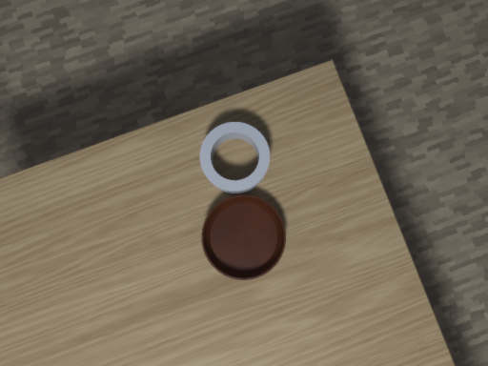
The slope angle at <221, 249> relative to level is 0°.
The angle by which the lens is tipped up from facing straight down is 6°.
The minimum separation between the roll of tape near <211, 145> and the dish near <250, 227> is 0.5cm.
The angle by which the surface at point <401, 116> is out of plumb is 90°.
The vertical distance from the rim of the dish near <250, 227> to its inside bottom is 2.3cm.
